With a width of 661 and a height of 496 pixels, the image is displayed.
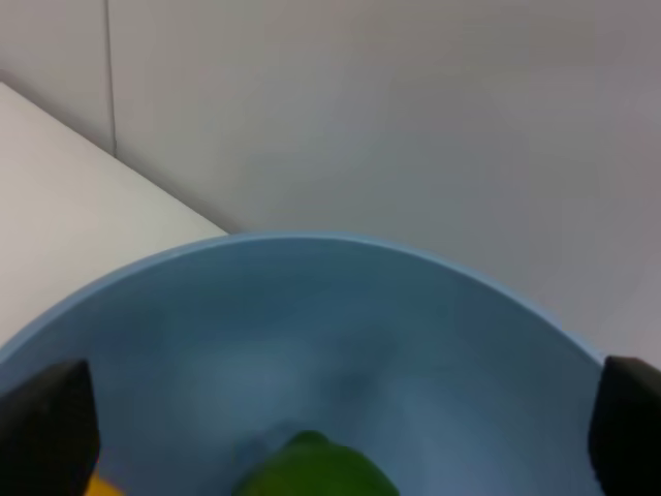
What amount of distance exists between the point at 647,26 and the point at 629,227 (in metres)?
0.062

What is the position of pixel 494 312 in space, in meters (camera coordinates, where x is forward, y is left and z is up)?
(0.201, -0.054, -0.019)

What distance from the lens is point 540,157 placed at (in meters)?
0.198

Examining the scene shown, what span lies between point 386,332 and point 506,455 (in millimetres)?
56

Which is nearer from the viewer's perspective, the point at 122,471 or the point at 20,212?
the point at 122,471

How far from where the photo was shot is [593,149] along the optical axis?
186 millimetres

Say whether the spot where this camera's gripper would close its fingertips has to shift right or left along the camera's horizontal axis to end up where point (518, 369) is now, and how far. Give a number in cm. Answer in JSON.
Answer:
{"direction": "right", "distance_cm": 5.7}

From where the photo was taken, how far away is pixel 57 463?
0.105 m

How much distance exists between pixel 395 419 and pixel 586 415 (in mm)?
67

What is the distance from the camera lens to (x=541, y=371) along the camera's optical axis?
0.196m

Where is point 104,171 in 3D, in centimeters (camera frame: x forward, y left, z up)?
(31.7, 11.3, 4.1)

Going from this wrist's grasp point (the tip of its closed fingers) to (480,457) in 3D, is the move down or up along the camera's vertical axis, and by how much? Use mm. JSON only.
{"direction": "down", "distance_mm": 38}

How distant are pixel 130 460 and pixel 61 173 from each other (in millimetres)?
166

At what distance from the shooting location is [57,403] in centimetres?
10.4

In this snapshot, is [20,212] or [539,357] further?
[20,212]

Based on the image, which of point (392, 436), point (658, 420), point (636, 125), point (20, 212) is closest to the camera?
point (658, 420)

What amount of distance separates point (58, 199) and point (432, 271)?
189 mm

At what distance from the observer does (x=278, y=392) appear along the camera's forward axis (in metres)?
0.228

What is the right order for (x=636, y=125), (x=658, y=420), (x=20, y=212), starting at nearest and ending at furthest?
(x=658, y=420)
(x=636, y=125)
(x=20, y=212)

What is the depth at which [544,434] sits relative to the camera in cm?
19.6

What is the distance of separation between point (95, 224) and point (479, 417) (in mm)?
190

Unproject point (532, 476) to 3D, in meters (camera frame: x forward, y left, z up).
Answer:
(0.197, -0.064, -0.070)

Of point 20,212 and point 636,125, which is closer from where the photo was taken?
point 636,125

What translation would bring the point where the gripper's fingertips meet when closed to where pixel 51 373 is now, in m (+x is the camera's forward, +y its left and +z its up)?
(-0.011, 0.052, 0.010)

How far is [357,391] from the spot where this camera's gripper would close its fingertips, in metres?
0.111

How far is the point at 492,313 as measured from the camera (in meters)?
0.202

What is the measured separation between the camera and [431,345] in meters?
0.218
